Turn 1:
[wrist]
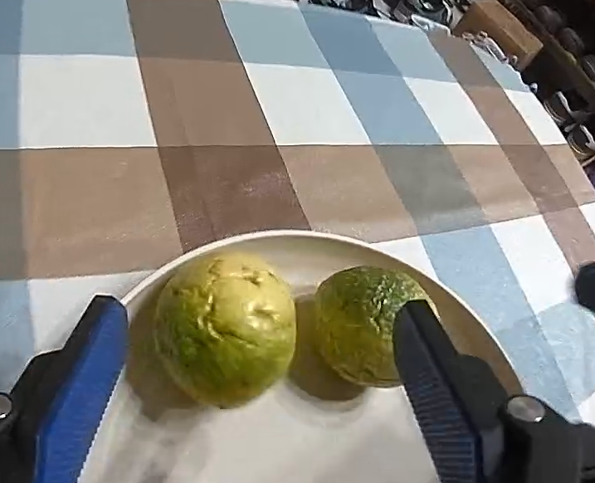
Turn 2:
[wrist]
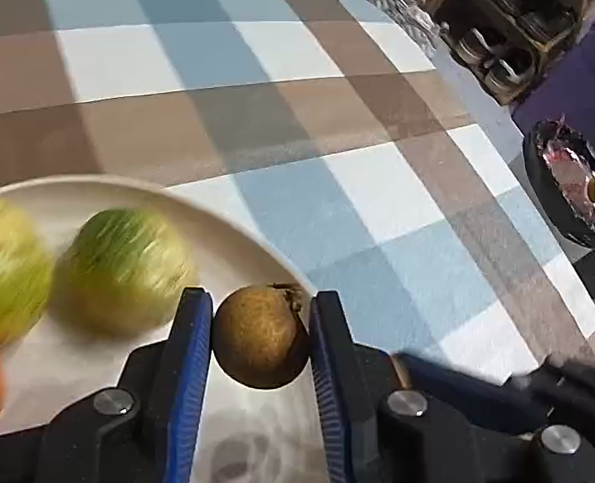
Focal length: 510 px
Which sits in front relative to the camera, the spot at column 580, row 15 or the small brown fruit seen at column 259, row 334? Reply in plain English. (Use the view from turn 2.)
It looks like the small brown fruit seen at column 259, row 334 is nearer.
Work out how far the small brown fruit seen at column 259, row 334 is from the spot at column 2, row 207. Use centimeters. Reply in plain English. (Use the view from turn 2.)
Best guess: 12.0 cm.
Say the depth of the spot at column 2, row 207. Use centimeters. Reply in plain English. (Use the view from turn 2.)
About 17.4 cm.
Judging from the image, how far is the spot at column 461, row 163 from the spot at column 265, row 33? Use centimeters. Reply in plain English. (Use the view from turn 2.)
roughly 19.2 cm
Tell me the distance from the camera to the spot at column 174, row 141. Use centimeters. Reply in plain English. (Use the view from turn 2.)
Roughly 28.8 cm.
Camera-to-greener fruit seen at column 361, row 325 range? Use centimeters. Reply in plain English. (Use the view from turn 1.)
About 19.3 cm from the camera.
